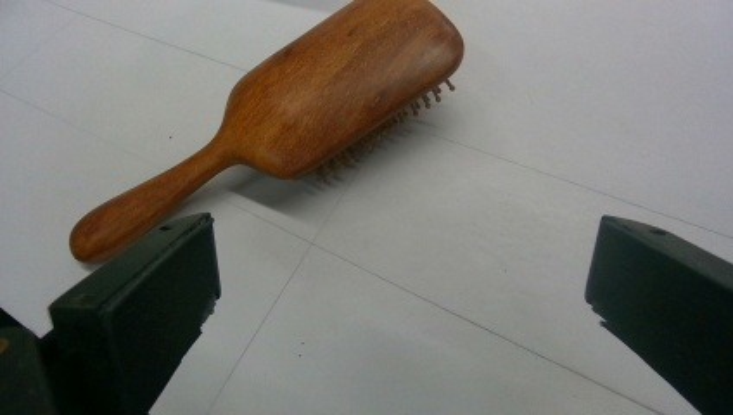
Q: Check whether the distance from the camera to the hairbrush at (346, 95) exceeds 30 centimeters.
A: no
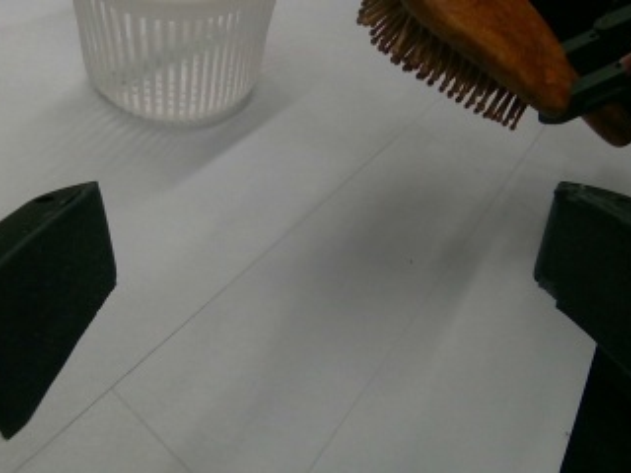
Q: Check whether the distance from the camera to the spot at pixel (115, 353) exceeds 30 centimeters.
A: no
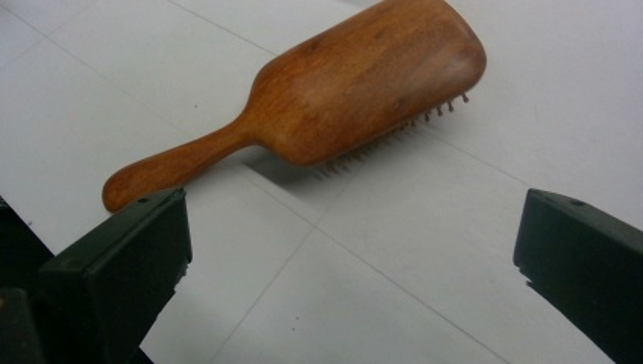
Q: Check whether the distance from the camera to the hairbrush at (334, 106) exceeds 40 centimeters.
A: no
